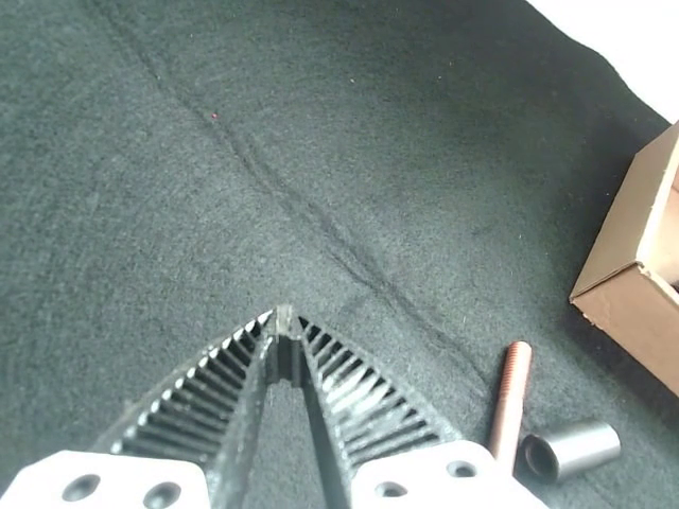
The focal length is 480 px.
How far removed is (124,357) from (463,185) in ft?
0.53

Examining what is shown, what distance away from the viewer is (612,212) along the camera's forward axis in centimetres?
25.0

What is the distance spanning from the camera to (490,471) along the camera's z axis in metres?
0.08

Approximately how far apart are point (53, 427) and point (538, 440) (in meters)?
0.15

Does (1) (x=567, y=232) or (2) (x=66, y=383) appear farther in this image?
(1) (x=567, y=232)

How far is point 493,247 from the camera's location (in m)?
0.22

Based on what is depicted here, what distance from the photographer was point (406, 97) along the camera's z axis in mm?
246

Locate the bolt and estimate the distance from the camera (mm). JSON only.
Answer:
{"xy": [509, 396], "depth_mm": 173}

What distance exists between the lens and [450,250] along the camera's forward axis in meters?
0.21

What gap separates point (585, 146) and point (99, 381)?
0.901 feet

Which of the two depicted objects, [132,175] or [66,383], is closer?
[66,383]

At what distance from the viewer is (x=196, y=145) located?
185 mm

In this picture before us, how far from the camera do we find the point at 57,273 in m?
0.15

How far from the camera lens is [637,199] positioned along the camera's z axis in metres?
0.23

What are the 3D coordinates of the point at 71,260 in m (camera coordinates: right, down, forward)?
(-0.083, 0.002, 0.149)

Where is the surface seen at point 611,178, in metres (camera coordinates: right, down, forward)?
(0.156, -0.043, 0.275)

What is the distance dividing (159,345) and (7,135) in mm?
89

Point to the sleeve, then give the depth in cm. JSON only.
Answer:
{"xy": [573, 451], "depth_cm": 16.9}

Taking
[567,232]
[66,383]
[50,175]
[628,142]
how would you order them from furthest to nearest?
[628,142], [567,232], [50,175], [66,383]
